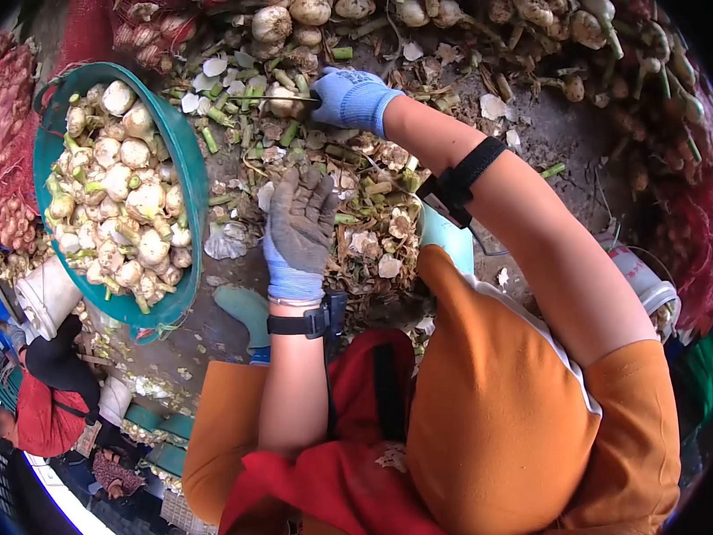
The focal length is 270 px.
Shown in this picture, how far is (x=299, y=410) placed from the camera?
28.1cm

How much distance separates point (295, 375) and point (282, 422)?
0.060 metres

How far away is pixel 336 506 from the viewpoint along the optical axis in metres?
0.144

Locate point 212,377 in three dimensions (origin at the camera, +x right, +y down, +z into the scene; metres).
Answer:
(-0.281, 0.217, 0.453)

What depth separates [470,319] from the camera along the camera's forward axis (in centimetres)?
19.8

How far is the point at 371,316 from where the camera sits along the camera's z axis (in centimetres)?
49.3

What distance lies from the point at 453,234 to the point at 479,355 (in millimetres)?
298

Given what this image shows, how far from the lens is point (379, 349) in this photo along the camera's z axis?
1.252 ft

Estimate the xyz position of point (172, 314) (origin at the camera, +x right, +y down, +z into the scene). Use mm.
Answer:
(-329, 85, 406)

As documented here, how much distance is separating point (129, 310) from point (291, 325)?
432 millimetres

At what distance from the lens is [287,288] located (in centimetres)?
30.4

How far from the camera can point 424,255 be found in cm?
33.0

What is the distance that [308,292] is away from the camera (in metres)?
0.314

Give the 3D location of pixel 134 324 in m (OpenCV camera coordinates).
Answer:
(-0.473, 0.122, 0.433)

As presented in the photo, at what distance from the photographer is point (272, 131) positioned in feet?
1.184

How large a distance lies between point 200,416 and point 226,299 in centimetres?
26.4

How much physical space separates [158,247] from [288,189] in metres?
0.209

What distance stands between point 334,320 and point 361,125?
245 mm
